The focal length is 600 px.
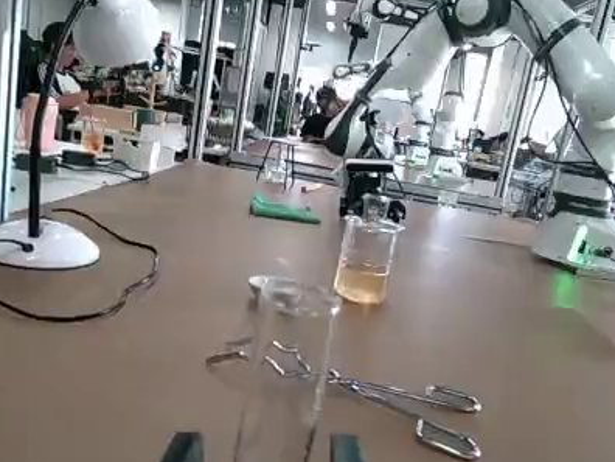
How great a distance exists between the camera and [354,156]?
52.34 inches

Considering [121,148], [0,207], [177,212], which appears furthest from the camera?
[121,148]

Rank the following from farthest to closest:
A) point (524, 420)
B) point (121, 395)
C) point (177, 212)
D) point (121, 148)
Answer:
point (121, 148)
point (177, 212)
point (524, 420)
point (121, 395)

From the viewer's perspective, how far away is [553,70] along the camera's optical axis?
125.2 centimetres

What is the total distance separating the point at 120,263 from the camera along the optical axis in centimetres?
74.6

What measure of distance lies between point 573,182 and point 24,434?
1.176m

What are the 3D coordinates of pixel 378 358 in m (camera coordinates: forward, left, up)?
(0.586, -0.069, -0.125)

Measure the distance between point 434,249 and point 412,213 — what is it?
47.3cm

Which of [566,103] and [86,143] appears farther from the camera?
[86,143]

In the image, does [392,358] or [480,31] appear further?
[480,31]

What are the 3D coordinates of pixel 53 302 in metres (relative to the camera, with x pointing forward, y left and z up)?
(0.585, 0.250, -0.070)

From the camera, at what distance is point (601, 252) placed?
125.0cm

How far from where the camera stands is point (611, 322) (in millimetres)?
871

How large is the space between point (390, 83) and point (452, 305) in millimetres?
726

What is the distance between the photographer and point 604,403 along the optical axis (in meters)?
0.569

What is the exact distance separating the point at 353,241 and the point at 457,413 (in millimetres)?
305

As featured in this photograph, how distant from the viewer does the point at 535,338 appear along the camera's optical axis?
739 millimetres

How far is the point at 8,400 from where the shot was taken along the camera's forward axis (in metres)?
0.396

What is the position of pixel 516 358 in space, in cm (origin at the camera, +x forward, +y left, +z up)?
(65.1, -22.7, -13.9)

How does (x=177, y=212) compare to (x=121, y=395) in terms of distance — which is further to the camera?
(x=177, y=212)

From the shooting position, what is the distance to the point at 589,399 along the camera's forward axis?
0.576m

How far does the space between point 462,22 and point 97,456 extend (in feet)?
3.996

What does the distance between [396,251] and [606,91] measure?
509 mm
